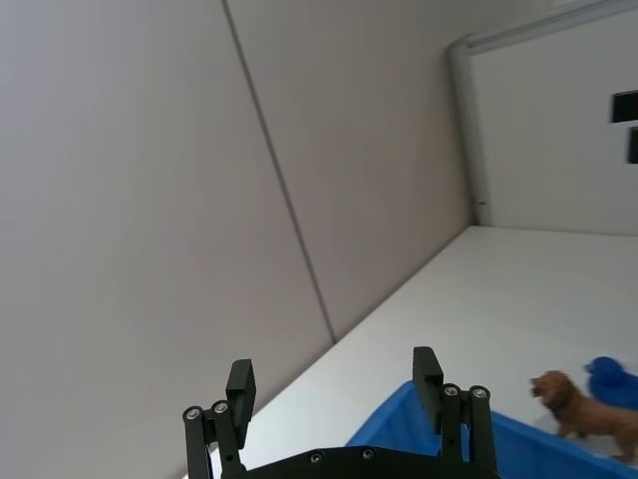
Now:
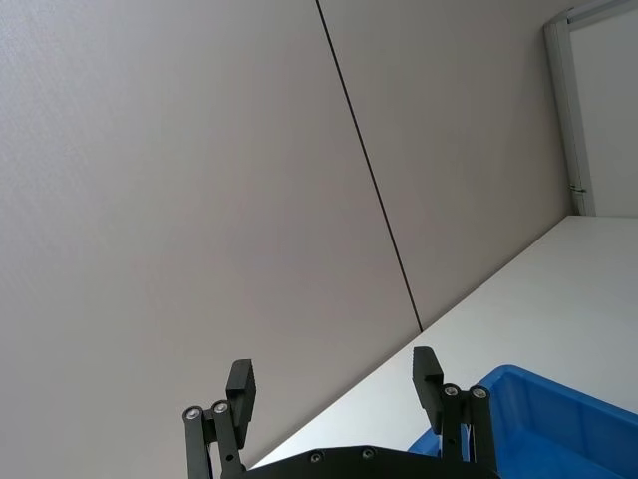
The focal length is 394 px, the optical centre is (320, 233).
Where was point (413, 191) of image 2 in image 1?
[325, 200]
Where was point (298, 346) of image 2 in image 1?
[201, 366]
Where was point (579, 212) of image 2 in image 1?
[480, 222]
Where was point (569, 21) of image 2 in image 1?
[470, 46]
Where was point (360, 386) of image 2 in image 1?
[270, 404]
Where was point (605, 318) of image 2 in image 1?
[501, 323]
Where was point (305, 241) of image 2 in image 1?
[210, 252]
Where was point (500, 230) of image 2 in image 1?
[411, 239]
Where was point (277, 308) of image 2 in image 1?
[177, 326]
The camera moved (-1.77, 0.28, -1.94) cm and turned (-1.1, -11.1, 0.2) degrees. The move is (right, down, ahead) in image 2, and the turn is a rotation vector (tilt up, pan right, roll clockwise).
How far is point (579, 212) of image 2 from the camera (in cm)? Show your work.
Same point in image 1: (480, 222)
Lens distortion: small
With the camera's turn undone = (480, 222) rotated by (1.1, 11.1, -0.2) degrees = (578, 212)
Parallax in x = 578 − 579 = -1 px, too small to triangulate
Estimated depth ≈ 73.8 cm
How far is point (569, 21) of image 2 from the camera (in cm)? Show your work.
Same point in image 1: (470, 46)
Lens distortion: small
With the camera's turn undone = (470, 46) rotated by (1.1, 11.1, -0.2) degrees = (567, 16)
Parallax in y = 16 − 21 = -5 px, too small to triangulate
Estimated depth ≈ 61.7 cm
